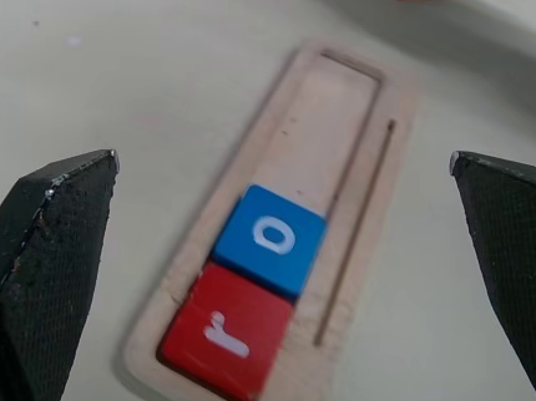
A grasp on the blue tile located at (269, 242) requires a jaw opening of about 30mm.
Measured from the camera, the blue tile located at (269, 242) is 162mm away.
